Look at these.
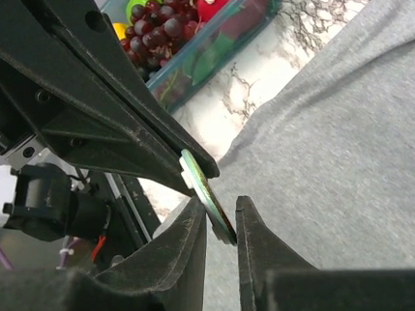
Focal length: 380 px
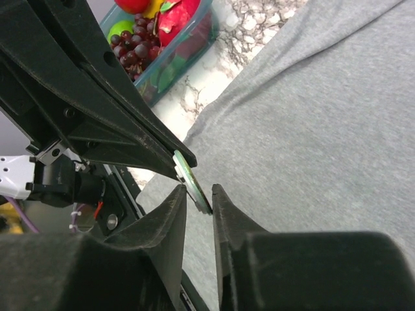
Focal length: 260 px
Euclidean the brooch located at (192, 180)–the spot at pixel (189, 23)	34.2 cm
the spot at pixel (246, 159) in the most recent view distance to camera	37.9 cm
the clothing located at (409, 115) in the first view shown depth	34.5 cm
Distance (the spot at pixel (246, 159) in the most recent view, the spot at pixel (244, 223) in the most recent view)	29.4 cm
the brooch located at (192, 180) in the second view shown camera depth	14.3 cm
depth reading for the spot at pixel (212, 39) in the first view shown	48.2 cm
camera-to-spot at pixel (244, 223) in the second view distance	8.9 cm
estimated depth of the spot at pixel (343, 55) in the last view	34.2 cm
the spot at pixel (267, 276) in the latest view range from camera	3.1 cm
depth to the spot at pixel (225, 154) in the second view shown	40.0 cm
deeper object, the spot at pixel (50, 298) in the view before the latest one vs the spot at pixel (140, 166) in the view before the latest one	the spot at pixel (140, 166) in the view before the latest one
